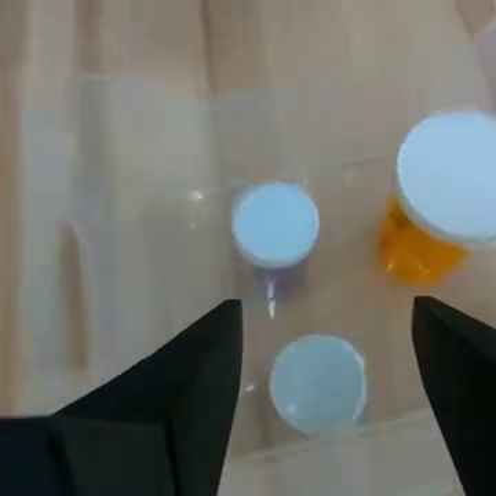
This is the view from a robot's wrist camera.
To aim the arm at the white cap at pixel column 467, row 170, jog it 41 millimeters right and 31 millimeters up.
